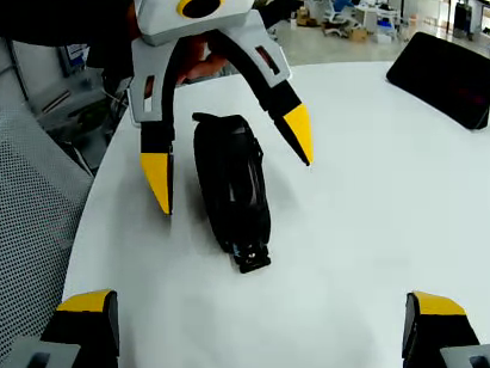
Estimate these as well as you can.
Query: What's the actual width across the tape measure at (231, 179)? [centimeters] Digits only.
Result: 4.8
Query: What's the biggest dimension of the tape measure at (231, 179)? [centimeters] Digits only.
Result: 12.0
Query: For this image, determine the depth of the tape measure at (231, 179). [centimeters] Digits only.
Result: 17.7
